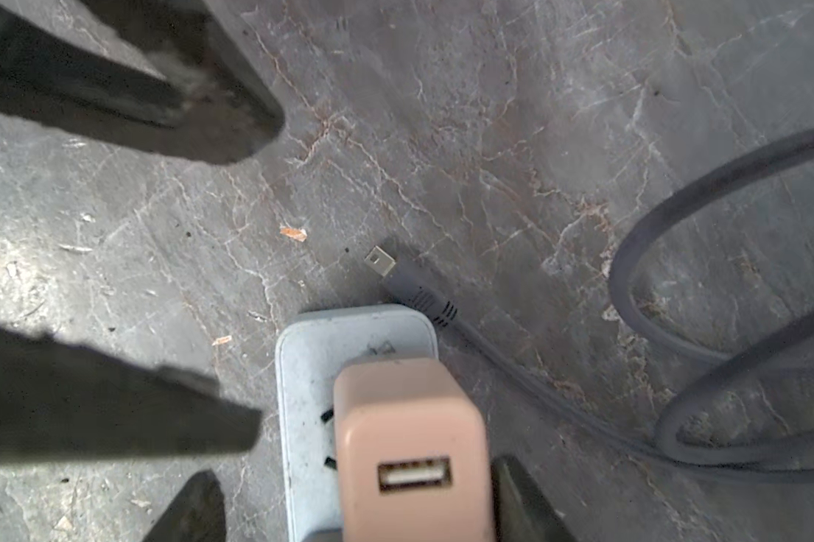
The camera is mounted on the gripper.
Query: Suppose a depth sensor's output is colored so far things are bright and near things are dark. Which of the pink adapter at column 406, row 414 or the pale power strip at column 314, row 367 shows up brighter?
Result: the pale power strip
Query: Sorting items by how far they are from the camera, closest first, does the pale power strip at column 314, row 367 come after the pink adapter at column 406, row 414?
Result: yes
